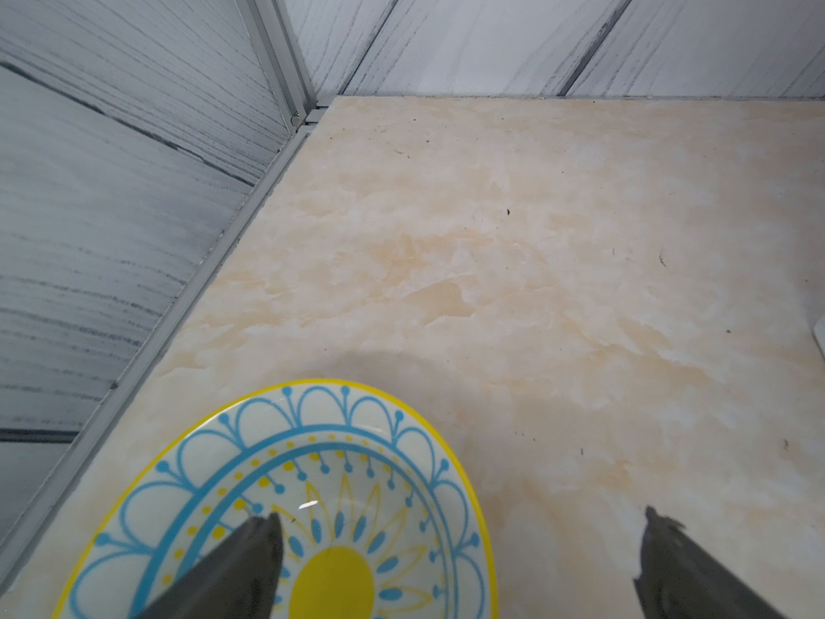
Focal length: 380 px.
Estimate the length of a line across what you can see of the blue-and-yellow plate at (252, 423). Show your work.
True size: about 11.2 cm
Opposite edges: (114, 505), (480, 505)
Apparent size = 480 - 114 = 366 px
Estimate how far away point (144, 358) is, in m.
0.22
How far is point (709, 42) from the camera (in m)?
0.30
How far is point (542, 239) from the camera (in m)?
0.24
